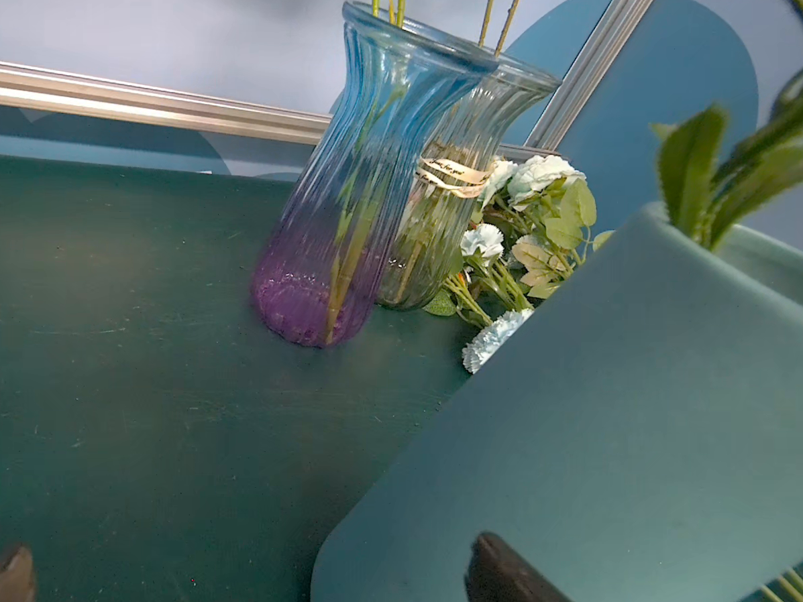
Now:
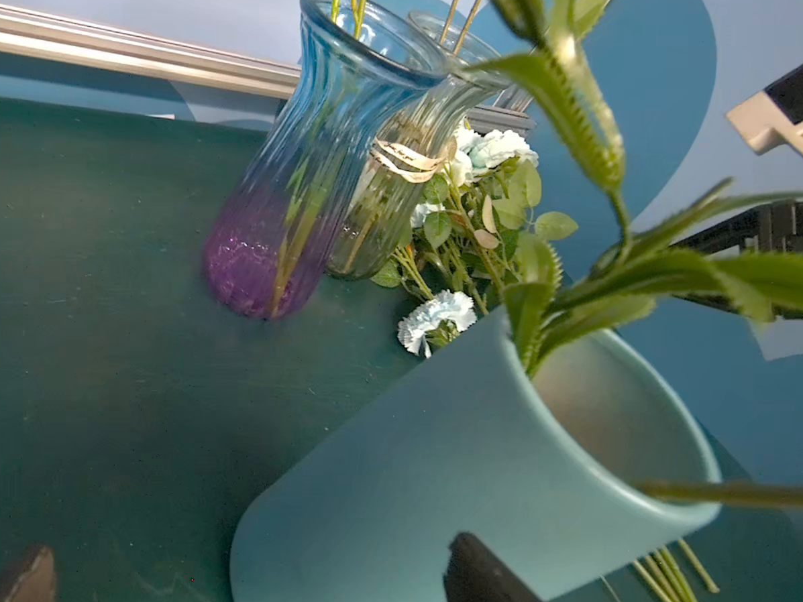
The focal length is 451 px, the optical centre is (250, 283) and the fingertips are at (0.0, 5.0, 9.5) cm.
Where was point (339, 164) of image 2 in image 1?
[389, 175]
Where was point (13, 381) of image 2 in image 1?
[63, 408]
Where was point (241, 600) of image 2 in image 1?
out of view
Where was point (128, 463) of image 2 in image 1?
[186, 494]
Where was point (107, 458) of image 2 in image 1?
[163, 488]
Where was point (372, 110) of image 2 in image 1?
[421, 110]
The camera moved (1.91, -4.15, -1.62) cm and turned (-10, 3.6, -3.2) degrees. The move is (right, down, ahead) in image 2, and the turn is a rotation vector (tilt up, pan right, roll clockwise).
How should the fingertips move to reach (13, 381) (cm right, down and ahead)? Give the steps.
In image 1: (63, 408)
Lens distortion: small
Corrected for the turn = (63, 408) rotated by (10, -3.6, 3.2) degrees = (31, 317)
Disparity in y = 317 - 381 = -64 px
Pixels from centre = 317 - 283 = 34 px
Depth = (focal length * move down - pixels from centre * move ahead) / disparity = (451 * (-4.15) - 34 * (-1.62)) / (-64) = (-1871.65 - (-55.08)) / (-64) = -1816.57 / (-64) = 28.4 cm
Right of the camera ≈ -15.0 cm
Down from the camera ≈ 5.7 cm
Offset = (right, down, depth) - fingertips = (-15.0, 5.7, 28.4) - (0.0, 5.0, 9.5) = (-15.0, 0.7, 18.9) cm
Between the fingers? no
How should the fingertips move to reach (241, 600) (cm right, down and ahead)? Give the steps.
In image 1: out of view, so can't triangulate
Estimated depth ≈ 23.6 cm
Right of the camera ≈ -0.5 cm
Down from the camera ≈ 15.5 cm
Offset = (right, down, depth) - fingertips = (-0.5, 15.5, 23.6) - (0.0, 5.0, 9.5) = (-0.5, 10.5, 14.1) cm
Between the fingers? no
